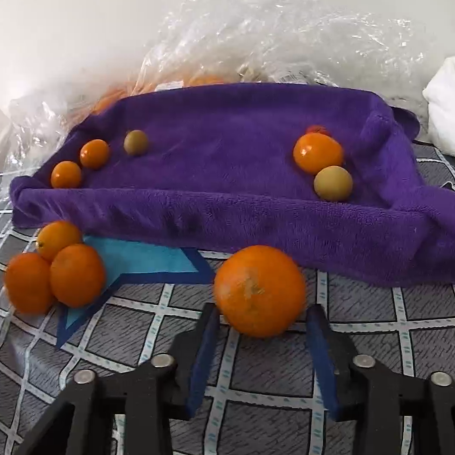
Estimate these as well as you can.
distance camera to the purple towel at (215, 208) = 13.6 cm.
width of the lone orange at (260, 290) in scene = 3.9 cm.
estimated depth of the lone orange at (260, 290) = 10.2 cm.
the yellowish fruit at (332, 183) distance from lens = 16.3 cm.
